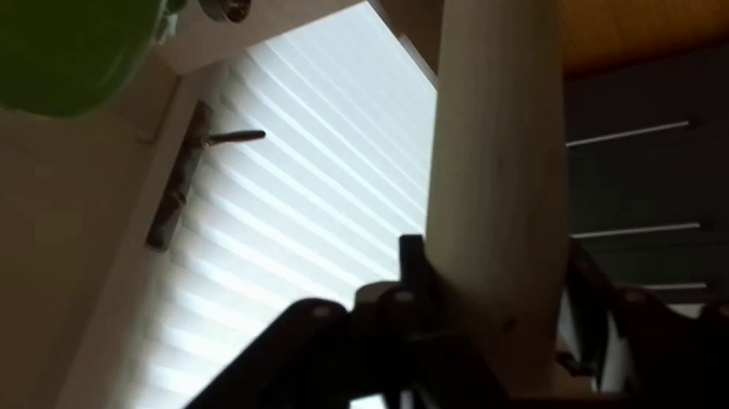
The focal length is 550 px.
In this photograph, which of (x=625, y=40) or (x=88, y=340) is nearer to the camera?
(x=88, y=340)

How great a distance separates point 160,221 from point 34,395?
0.871ft

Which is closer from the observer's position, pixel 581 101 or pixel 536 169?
pixel 536 169

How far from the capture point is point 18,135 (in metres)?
0.576

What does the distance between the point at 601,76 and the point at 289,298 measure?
1181 mm

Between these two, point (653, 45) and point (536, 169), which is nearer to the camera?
point (536, 169)

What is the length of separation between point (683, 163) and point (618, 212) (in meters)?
0.194

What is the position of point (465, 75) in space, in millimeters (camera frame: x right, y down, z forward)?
(28, -36, 150)

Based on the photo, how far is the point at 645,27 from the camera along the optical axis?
152.3 cm

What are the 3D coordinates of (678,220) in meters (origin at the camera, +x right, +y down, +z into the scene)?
(0.749, 0.038, 1.275)

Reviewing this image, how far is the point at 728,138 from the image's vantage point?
4.234ft

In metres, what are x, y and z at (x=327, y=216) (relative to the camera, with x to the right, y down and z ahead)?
(-0.070, 0.022, 1.040)

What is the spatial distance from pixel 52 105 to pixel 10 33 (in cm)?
4.9

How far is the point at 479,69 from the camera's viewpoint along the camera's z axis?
0.148 m

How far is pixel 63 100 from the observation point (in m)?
0.346

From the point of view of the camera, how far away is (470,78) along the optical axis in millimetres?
148

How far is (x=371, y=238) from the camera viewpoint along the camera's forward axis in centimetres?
115.0

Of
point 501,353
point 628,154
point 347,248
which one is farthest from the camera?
point 628,154

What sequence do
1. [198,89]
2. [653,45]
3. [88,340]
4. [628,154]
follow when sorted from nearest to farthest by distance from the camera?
1. [88,340]
2. [198,89]
3. [628,154]
4. [653,45]

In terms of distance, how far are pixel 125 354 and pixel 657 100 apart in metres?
1.404

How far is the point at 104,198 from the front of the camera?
64.4 centimetres

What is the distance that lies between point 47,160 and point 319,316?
0.587 meters

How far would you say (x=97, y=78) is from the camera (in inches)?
13.65
